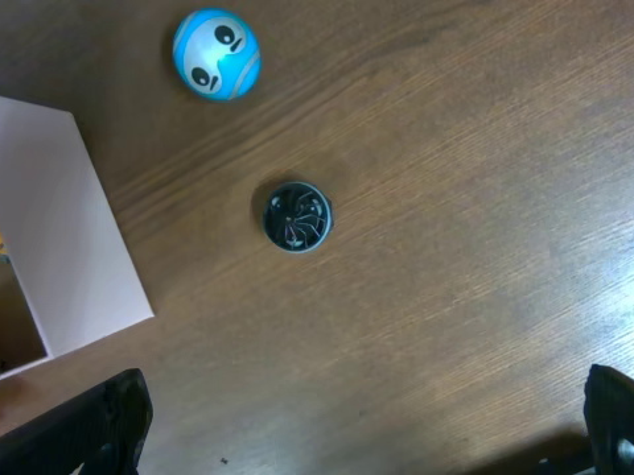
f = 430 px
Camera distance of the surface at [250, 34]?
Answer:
Approximately 30 cm
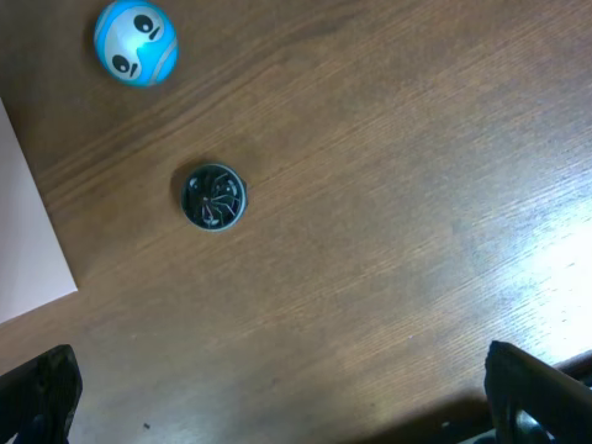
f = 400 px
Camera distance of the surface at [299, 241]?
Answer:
Approximately 33 cm
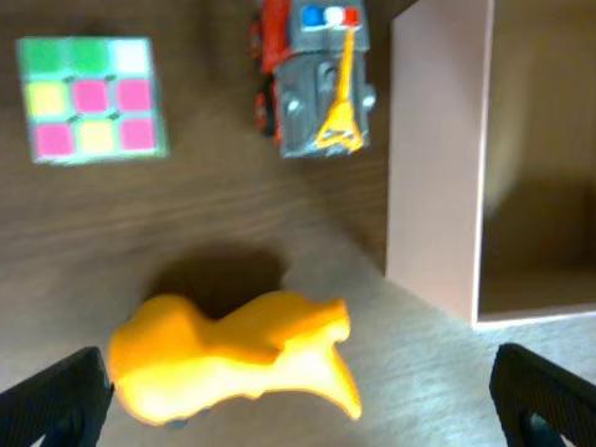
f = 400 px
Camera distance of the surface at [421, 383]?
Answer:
Approximately 32 cm
